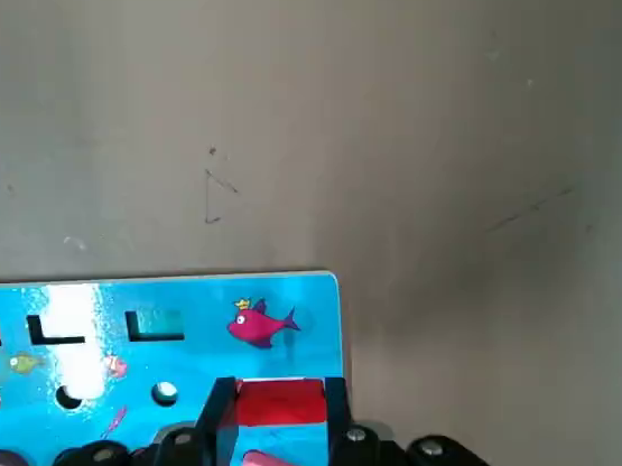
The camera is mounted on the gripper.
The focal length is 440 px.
How far is the printed pink fish at column 262, row 320 from where the picture was taken? No need to be exact.
=> 7 inches
Depth of the surface at column 274, row 354 from the viewer? No need to be exact.
=> 7 inches
Say the depth of the surface at column 514, row 64. No need to be exact.
=> 7 inches
Say the depth of the surface at column 180, row 198. No need to be exact.
=> 7 inches
Determine whether the surface at column 177, row 339 is located at a distance greater than 6 inches from the camera. True or false?
=> true
What's the 3D distance the printed pink fish at column 262, row 320 to the surface at column 514, row 64? No need to be exact.
=> 6 inches
Say the depth of the surface at column 0, row 33. No need to be exact.
=> 7 inches
